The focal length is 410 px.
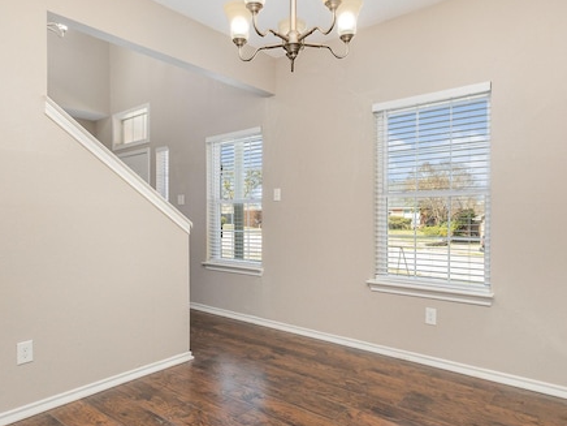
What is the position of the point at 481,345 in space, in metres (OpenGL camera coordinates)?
(1.40, -0.94, -2.89)

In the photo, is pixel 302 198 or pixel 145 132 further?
pixel 145 132

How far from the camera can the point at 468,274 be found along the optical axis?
2978 mm

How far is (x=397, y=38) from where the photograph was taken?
3270 millimetres

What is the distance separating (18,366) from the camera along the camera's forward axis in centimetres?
225

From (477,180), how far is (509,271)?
2.17 feet

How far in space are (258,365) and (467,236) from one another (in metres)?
1.82

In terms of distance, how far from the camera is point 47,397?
7.75 feet

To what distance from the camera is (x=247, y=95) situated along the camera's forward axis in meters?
4.23

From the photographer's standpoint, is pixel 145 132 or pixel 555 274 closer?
pixel 555 274

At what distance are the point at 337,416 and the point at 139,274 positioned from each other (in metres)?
1.62

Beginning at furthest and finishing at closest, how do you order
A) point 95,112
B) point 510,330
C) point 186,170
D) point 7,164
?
point 95,112 → point 186,170 → point 510,330 → point 7,164

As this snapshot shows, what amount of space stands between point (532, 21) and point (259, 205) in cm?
270

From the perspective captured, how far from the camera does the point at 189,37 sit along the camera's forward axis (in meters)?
3.17

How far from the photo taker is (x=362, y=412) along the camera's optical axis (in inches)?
92.4

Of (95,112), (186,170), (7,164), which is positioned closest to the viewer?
(7,164)

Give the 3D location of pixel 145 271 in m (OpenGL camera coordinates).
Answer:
(-1.00, -0.42, -2.91)

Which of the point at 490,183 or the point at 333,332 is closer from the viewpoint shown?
the point at 490,183

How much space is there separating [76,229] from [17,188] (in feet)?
1.33

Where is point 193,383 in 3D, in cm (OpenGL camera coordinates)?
(-61, -115, -272)

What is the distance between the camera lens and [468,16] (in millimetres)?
2931

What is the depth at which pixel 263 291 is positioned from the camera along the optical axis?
4.14 m

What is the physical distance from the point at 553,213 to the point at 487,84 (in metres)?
0.97
